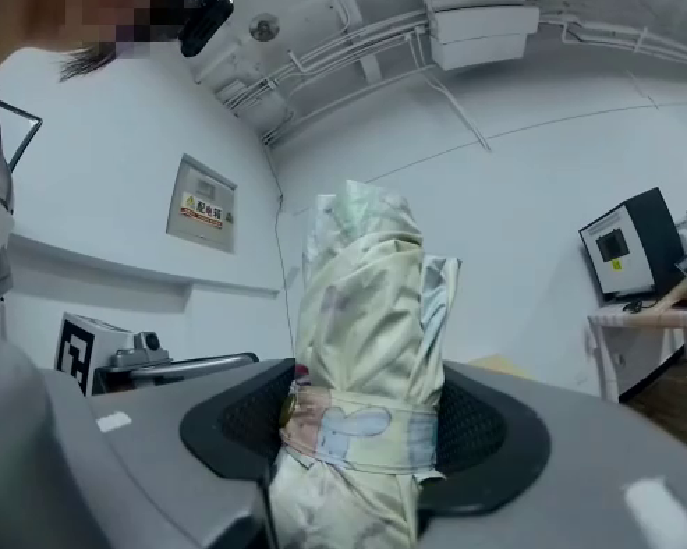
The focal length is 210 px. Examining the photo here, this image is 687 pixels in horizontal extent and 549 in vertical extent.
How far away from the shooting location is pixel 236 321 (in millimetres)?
1199

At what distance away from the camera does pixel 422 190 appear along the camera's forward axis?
4.397 ft

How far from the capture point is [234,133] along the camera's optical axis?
145.3 cm

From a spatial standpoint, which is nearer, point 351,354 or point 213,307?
point 351,354

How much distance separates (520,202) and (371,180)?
1.08 meters

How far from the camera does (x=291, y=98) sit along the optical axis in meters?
1.56

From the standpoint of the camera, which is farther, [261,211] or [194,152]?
[261,211]

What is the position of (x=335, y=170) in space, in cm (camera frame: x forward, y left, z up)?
(164.2, 7.9, 86.9)

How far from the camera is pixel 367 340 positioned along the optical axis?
7.6 centimetres

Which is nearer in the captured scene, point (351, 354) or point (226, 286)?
point (351, 354)

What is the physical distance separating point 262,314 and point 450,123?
6.709 feet

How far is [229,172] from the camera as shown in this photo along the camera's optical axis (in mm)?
1336

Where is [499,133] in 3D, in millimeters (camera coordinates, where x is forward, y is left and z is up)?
(1151, -1182, 1071)

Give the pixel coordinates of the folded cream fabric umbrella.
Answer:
(364, 382)

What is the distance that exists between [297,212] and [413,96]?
1.50 m

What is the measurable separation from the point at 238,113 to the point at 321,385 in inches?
88.30

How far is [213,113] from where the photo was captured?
125.8 cm

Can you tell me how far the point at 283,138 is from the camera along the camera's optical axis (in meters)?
1.87
